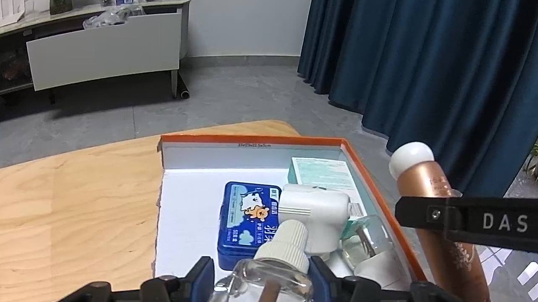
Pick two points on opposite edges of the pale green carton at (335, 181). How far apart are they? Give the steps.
Physical size ≈ 8.8 cm
Edges: (292, 158), (359, 194)
Apparent size = √((359 - 292)² + (194 - 158)²) = 76 px
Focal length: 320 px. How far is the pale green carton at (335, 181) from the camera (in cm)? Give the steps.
Depth = focal length × physical size / apparent size = 320 × 8.8 / 76 = 37.1 cm
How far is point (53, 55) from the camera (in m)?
0.900
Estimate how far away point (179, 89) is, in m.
1.378
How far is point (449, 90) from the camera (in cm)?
96.8
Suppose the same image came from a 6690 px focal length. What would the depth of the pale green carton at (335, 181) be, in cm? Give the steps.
Depth = focal length × physical size / apparent size = 6690 × 8.8 / 76 = 774.6 cm
